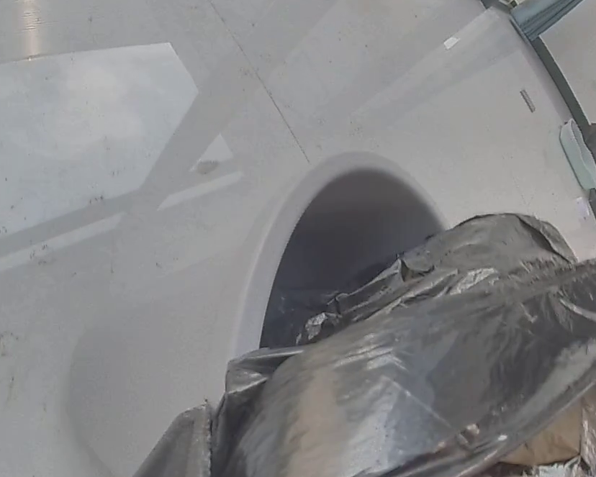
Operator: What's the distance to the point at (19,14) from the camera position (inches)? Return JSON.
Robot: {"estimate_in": 12.7}
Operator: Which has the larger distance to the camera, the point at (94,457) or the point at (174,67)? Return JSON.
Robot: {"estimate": "point at (174,67)"}
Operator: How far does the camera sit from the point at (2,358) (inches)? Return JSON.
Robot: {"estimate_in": 9.6}
